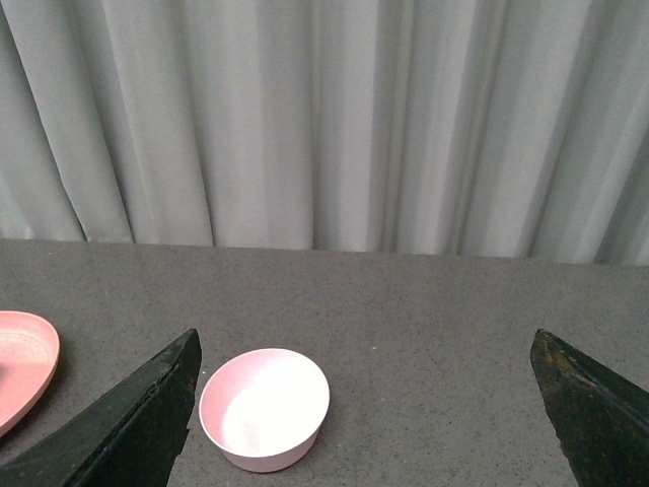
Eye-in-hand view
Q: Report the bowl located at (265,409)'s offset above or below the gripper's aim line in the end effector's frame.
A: 28.6 centimetres down
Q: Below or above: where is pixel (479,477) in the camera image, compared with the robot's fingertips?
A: Below
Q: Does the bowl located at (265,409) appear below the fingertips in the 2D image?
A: Yep
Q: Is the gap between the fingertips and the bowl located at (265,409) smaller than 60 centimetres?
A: Yep
